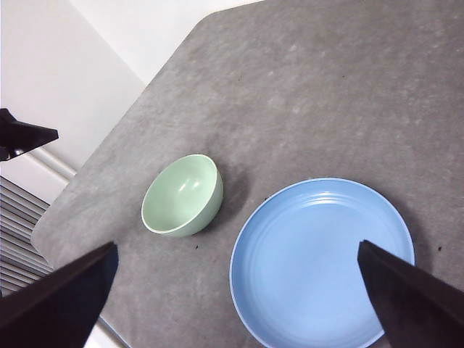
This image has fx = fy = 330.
remaining gripper advance to the green bowl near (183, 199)?

0.390 m.

How far to the side of the end effector does the green bowl lie?

Left by 0.092 m.

Needed: the hand-frame displacement taking the fingertips to the blue plate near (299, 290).

Right by 0.066 m, down by 0.176 m and forward by 0.182 m.

